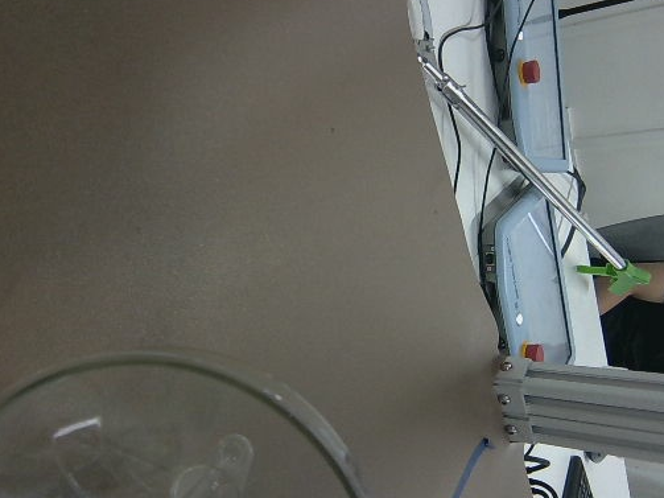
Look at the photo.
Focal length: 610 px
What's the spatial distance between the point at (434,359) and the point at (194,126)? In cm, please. ~24.7 centimetres
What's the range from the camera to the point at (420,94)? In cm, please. ~41.1 centimetres
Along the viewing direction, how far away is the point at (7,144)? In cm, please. ~18.5 centimetres
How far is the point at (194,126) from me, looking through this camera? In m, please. ~0.247 metres
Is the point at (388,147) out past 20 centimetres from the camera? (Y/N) Y
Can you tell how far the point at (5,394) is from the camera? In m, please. ~0.181 metres
